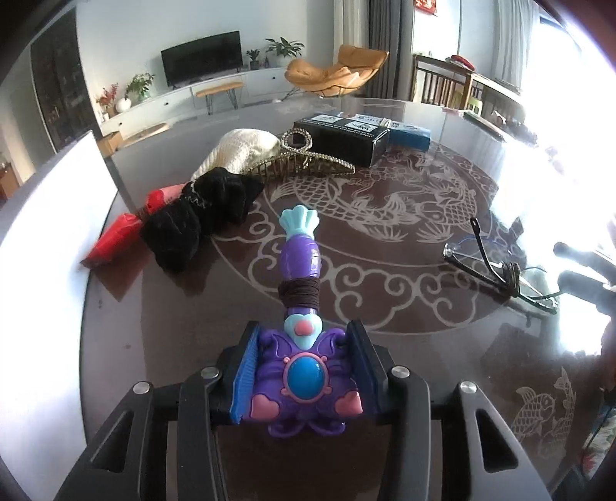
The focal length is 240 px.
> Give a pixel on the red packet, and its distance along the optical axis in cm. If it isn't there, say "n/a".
(116, 235), 15.7 cm
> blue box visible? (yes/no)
yes
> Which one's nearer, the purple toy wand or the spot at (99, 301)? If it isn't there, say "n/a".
The nearer one is the purple toy wand.
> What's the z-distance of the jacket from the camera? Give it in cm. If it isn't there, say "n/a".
n/a
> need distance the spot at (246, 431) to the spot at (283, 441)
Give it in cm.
Looks like 2.0 cm.
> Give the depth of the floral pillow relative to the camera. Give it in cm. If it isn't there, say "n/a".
n/a
